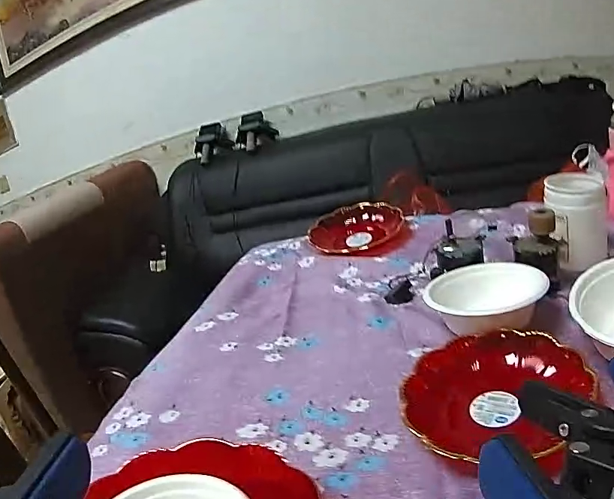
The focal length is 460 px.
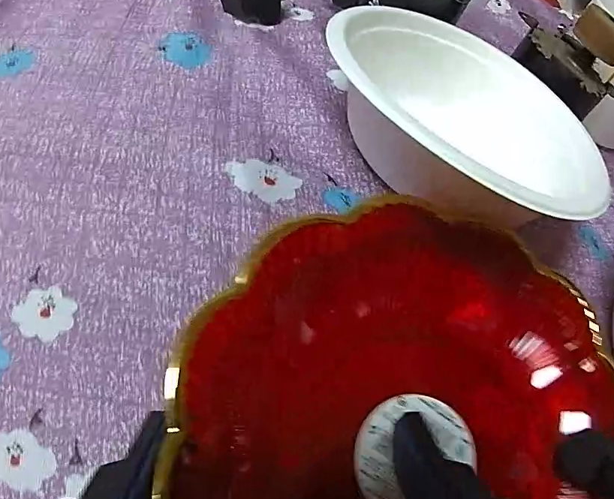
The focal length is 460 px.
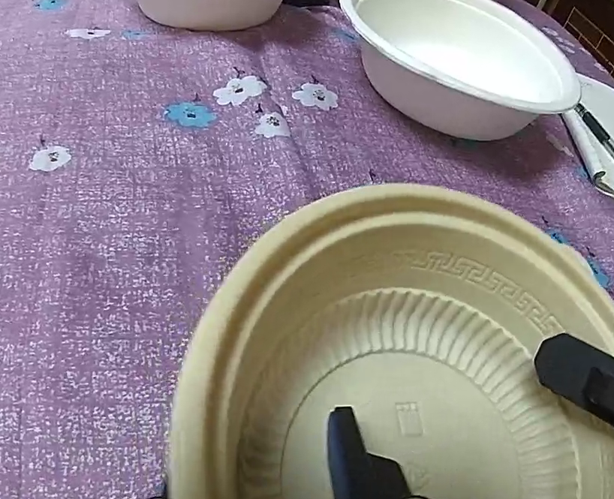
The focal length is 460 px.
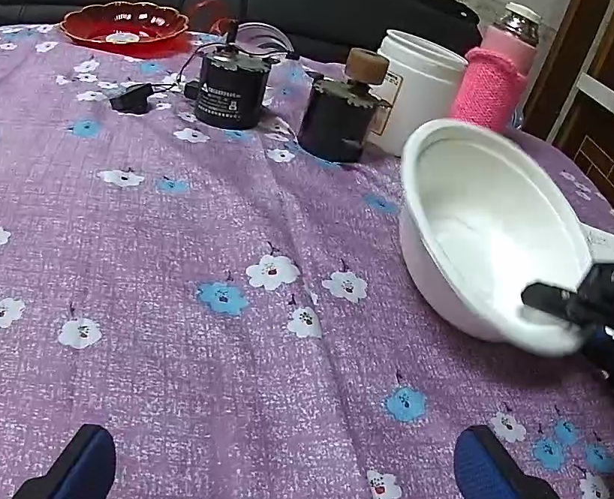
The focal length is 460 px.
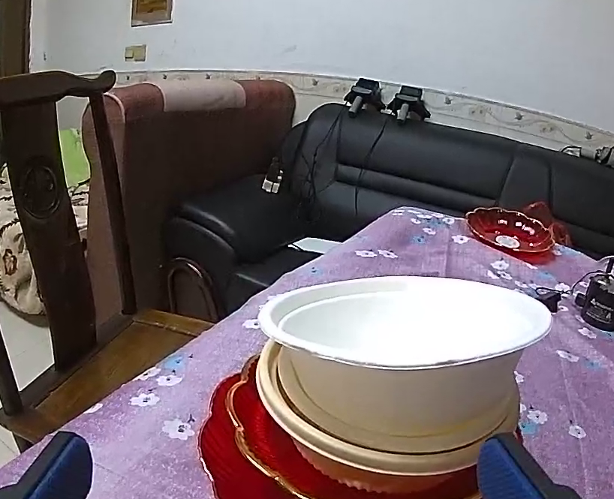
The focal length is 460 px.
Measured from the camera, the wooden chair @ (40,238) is 2 feet away.
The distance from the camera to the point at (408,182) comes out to 5 feet.
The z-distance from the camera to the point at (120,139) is 4 feet.
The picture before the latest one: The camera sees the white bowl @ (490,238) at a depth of 1 foot.
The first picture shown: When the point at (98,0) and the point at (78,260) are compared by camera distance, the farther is the point at (98,0).
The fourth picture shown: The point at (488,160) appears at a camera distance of 1 foot.
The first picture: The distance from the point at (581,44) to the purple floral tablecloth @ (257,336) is 6 feet.
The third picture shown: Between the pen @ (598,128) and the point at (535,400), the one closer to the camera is the point at (535,400).
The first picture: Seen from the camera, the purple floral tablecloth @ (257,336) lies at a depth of 2 feet.
